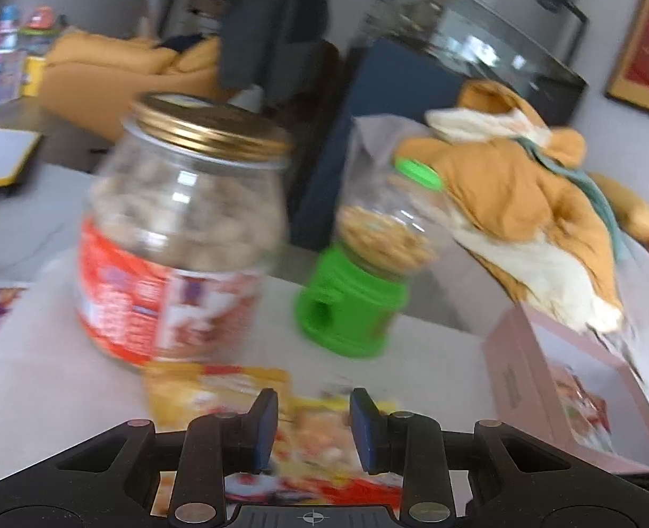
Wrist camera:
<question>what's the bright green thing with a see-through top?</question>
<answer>it looks like a small candy or snack dispenser.</answer>
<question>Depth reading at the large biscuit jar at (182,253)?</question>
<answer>Around 17.6 cm.</answer>
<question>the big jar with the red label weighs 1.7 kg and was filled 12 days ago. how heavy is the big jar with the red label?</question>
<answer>it weighs 1.7 kg.</answer>
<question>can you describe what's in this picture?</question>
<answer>a black gripper is over some snack packets on a pale table, with a big jar, a small dispenser and an open pink box around them, and a heap of fabric behind.</answer>
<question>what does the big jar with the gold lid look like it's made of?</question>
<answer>it looks like clear glass or plastic, with a metal-looking lid.</answer>
